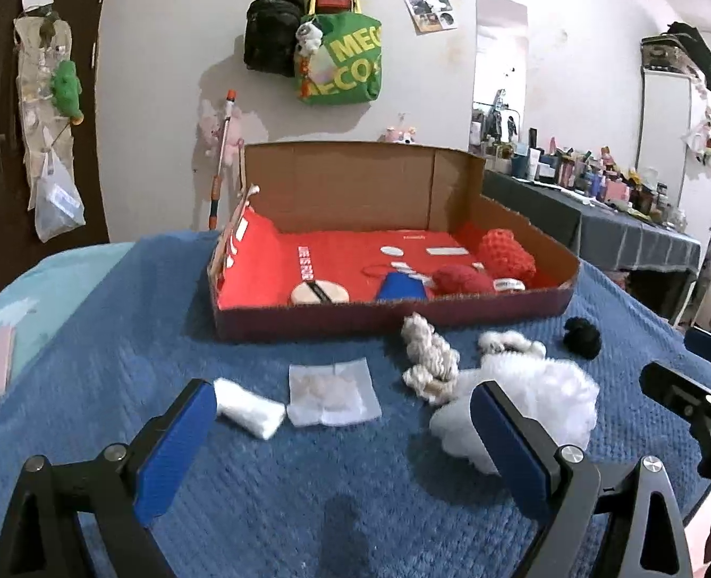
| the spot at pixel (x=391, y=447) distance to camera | 7 in |
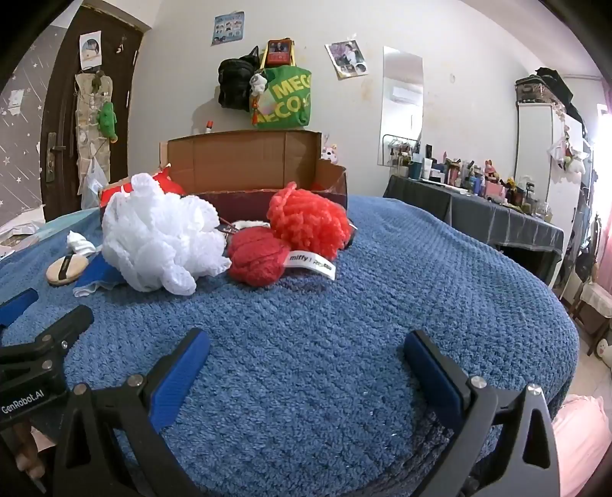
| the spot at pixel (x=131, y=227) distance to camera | 4 in |
